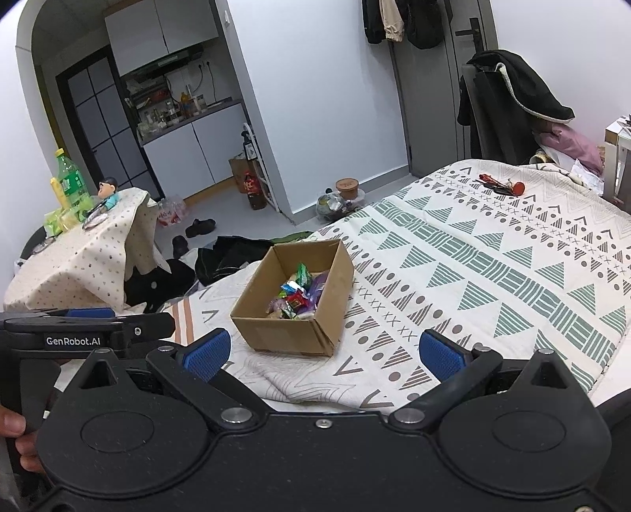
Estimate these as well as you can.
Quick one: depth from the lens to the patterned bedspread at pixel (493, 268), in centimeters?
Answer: 49.7 centimeters or so.
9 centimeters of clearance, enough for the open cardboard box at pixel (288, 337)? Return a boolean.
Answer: False
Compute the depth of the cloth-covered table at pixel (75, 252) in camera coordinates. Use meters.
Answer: Approximately 0.466 meters.
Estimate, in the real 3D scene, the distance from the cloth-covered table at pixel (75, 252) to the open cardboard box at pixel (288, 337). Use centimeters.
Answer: Close to 49.9 centimeters.
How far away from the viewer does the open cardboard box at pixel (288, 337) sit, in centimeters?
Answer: Close to 43.6 centimeters.
